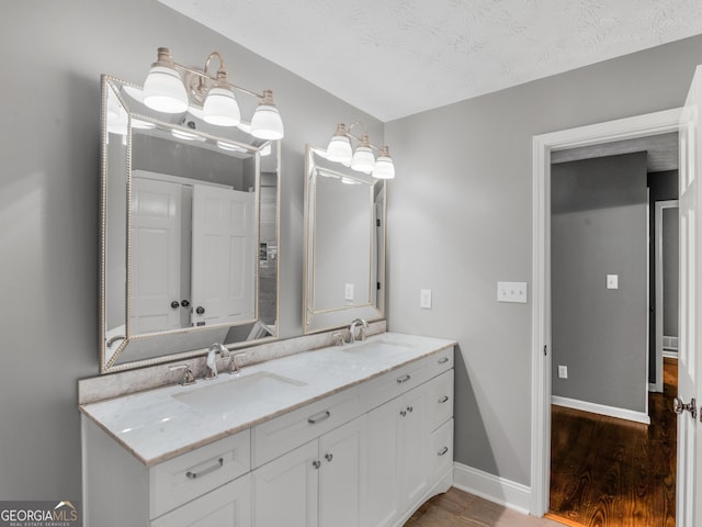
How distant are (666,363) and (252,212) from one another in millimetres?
5909

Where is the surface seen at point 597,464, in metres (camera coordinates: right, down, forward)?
(1.66, 1.36, 2.59)

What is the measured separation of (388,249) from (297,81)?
1236mm

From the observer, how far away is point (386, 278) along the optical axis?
277cm

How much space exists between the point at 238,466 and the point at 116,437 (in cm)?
35

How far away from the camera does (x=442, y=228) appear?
250cm

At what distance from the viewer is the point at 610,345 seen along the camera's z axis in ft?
11.2

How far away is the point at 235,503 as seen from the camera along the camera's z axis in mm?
1148

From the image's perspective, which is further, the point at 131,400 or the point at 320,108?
the point at 320,108

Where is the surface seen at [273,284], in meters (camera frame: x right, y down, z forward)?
(-0.39, 0.11, 1.94)

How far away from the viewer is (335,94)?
2.36 metres

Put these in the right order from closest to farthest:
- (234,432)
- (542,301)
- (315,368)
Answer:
(234,432) → (315,368) → (542,301)

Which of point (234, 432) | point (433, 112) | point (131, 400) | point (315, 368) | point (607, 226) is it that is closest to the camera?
point (234, 432)

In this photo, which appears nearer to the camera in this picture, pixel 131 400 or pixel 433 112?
pixel 131 400

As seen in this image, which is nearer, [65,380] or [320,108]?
[65,380]

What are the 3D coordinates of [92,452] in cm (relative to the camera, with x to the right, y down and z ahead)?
(-86, 63, 128)

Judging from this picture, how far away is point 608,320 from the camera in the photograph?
11.3 ft

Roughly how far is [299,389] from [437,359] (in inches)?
40.3

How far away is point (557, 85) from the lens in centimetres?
210

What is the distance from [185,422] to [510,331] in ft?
5.87

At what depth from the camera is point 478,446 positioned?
2334 millimetres

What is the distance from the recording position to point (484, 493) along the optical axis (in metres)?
2.29

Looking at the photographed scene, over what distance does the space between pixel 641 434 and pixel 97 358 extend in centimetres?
377
